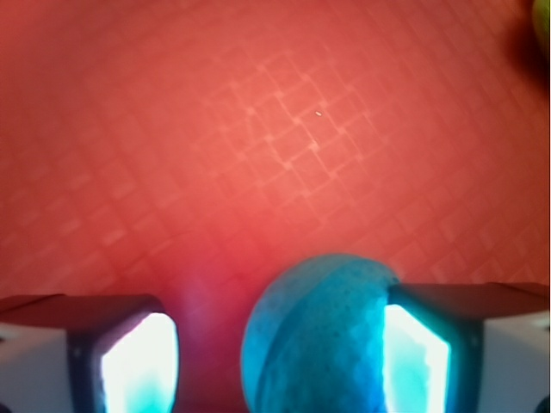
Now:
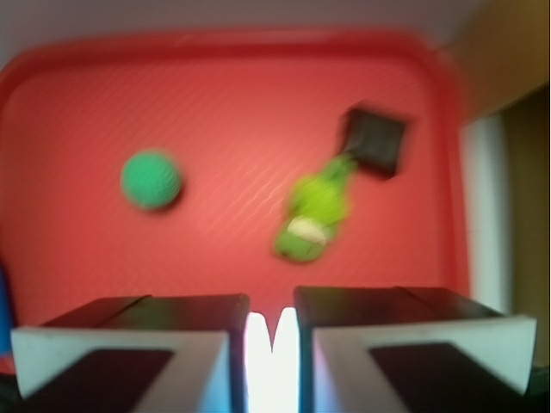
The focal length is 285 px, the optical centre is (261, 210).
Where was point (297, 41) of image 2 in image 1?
out of view
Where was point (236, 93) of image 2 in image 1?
out of view
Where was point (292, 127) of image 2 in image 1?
out of view
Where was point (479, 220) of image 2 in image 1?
out of view
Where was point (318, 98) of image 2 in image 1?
out of view
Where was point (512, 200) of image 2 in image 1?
out of view
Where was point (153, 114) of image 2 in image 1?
out of view
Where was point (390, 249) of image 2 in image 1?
out of view
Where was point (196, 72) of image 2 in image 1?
out of view
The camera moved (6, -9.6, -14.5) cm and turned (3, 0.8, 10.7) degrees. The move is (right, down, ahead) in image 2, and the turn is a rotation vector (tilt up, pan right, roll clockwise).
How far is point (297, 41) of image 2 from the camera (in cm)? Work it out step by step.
Match in image 1: out of view, so can't triangulate
Depth ≈ 23.2 cm
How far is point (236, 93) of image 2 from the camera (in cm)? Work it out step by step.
Match in image 1: out of view, so can't triangulate
Depth ≈ 24.0 cm
